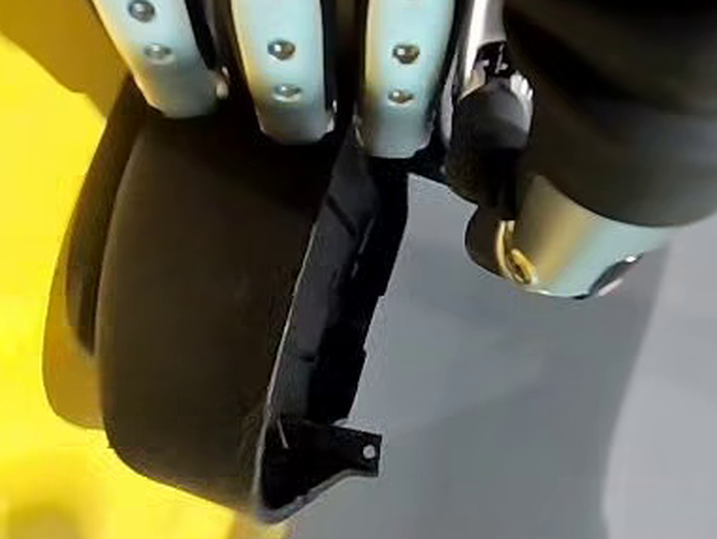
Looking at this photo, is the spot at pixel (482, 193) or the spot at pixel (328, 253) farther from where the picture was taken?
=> the spot at pixel (328, 253)
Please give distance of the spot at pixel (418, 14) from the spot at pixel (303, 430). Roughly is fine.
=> 16 centimetres
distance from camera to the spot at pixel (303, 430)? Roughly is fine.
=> 21 centimetres
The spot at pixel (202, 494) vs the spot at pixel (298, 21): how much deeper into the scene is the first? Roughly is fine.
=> 3 centimetres
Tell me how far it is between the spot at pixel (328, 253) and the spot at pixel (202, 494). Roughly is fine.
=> 13 centimetres
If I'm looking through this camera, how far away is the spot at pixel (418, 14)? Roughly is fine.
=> 9 centimetres
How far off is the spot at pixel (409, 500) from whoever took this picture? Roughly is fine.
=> 69 centimetres
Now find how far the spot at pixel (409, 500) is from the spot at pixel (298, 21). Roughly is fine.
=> 67 centimetres
